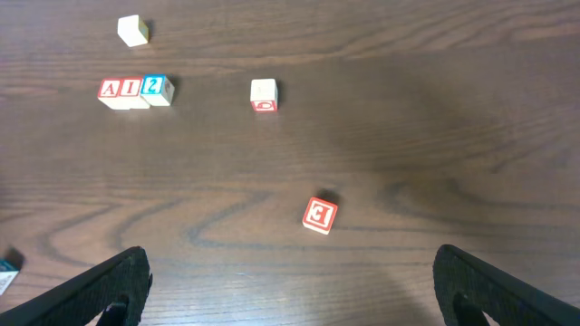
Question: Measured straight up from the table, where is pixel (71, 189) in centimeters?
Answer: 0.0

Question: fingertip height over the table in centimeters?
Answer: 24.4

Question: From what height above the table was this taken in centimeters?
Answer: 34.5

